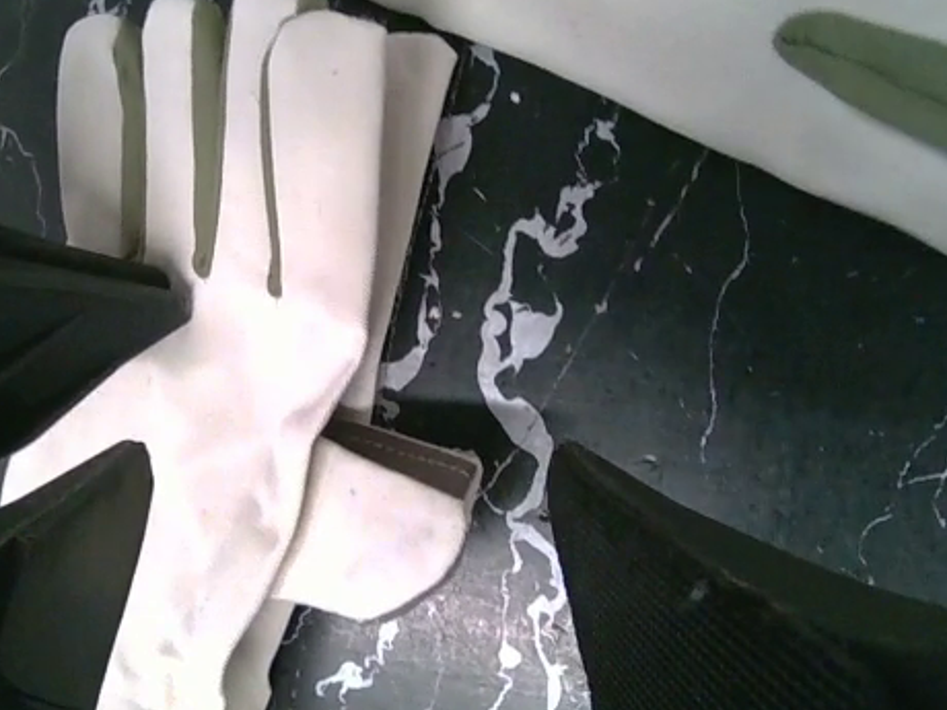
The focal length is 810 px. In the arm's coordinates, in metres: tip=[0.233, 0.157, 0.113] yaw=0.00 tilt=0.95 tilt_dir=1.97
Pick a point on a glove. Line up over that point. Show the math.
Glove: pixel (803, 9)
Where the gripper would land: (518, 415)
Error right in the image ~ 0.074 m
Error up in the image ~ 0.103 m
Image right, in the arm's axes = (cos(yaw), sin(yaw)) = (cos(0.00), sin(0.00)) = (1.000, 0.000)
Image up, in the arm's axes = (-sin(yaw), cos(yaw)) = (0.000, 1.000)
Move = error right * image right + error up * image up = 0.074 * (1.000, 0.000) + 0.103 * (0.000, 1.000) = (0.074, 0.103) m
New position = tip + move = (0.233, 0.157) + (0.074, 0.103) = (0.307, 0.260) m
Distance to move = sqrt(0.074**2 + 0.103**2) = 0.127 m
Lined up already (within 0.02 m)? 0.127 >= 0.02, so no
